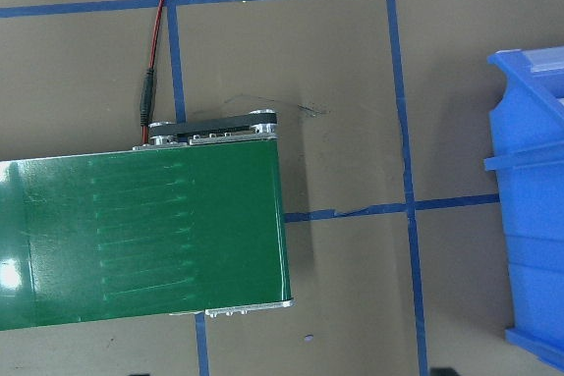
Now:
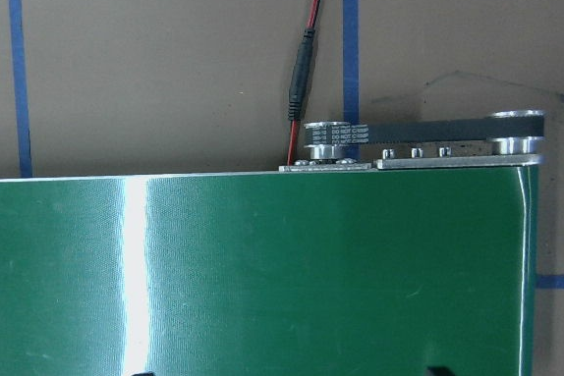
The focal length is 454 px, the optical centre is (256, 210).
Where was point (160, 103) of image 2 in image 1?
[50, 117]
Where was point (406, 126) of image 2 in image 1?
[205, 121]
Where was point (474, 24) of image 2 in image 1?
[248, 66]
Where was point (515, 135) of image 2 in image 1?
[262, 123]
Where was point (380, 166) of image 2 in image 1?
[191, 143]
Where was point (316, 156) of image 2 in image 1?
[157, 143]
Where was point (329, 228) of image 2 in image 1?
[164, 181]
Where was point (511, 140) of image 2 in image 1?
[260, 126]
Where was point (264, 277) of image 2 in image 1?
[127, 215]
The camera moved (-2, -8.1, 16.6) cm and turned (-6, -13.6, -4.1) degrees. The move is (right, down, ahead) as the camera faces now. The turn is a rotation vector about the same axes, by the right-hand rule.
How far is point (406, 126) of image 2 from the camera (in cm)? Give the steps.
Same point in image 1: (205, 121)
Lens distortion: small
With the camera's turn undone = (205, 121) rotated by (6, 13.6, 4.1) degrees = (322, 70)
Parallax in x = 322 - 406 = -84 px
Pixels from centre = 322 - 256 = 66 px
Depth = (focal length × move right - pixels from centre × move ahead) / parallax = (454 × (-2) - 66 × 16.6) / (-84) = (-908 - 1095.6) / (-84) = -2003.6 / (-84) = 23.9 cm
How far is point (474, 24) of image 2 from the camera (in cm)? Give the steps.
Same point in image 1: (248, 66)
Lens distortion: small
With the camera's turn undone = (248, 66) rotated by (6, 13.6, 4.1) degrees = (372, 10)
Parallax in x = 372 - 474 = -102 px
Pixels from centre = 372 - 256 = 116 px
Depth = (focal length × move right - pixels from centre × move ahead) / parallax = (454 × (-2) - 116 × 16.6) / (-102) = (-908 - 1925.6) / (-102) = -2833.6 / (-102) = 27.8 cm
